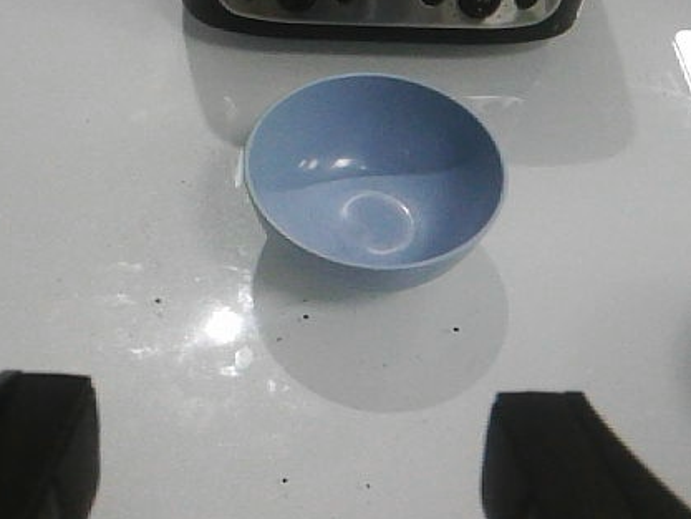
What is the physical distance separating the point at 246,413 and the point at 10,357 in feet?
0.402

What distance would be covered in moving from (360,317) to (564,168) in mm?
169

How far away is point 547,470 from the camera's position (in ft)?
0.309

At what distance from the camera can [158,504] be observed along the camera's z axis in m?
0.364

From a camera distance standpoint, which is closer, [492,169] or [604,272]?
[492,169]

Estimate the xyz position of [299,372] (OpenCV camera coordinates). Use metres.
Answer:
(-0.023, 0.057, 0.408)

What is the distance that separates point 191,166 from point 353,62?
141 millimetres

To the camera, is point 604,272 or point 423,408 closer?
point 423,408

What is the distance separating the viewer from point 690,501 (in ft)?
1.261

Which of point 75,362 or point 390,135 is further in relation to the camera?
point 390,135

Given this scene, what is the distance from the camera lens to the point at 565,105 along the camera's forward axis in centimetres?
53.7

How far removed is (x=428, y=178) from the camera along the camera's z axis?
1.550 feet

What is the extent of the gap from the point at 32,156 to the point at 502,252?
0.930 feet

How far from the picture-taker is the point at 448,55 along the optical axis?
559 mm

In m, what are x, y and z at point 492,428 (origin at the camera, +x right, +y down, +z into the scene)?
(0.020, 0.023, 0.111)

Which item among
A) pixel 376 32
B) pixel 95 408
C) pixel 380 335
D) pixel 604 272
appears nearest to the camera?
pixel 95 408

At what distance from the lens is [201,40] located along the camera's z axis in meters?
0.554

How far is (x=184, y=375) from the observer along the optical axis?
403mm

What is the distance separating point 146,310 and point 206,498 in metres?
0.107

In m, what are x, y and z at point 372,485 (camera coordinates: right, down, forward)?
(0.012, 0.104, 0.377)

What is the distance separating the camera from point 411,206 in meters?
0.469

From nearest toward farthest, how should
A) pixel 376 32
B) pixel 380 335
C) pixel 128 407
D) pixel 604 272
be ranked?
pixel 128 407
pixel 380 335
pixel 604 272
pixel 376 32

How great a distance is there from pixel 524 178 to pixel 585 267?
71mm
